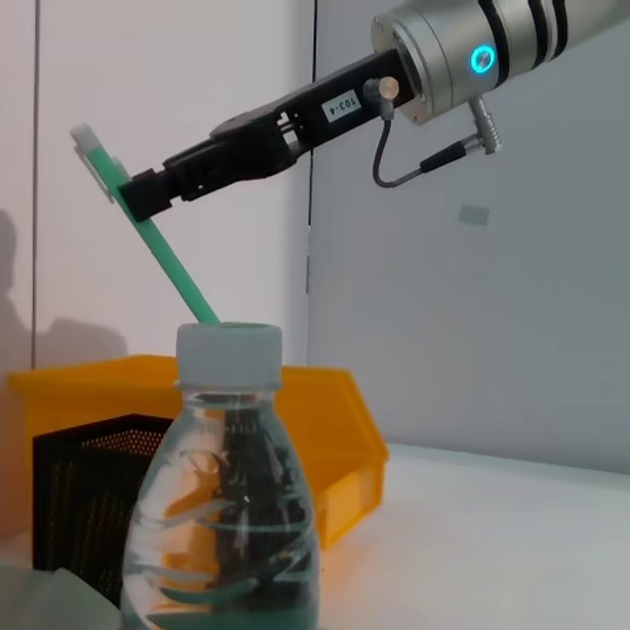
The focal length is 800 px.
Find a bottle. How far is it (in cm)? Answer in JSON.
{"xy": [222, 554], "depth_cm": 22.1}
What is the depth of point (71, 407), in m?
0.51
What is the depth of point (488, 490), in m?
0.73
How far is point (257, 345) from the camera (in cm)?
23.5
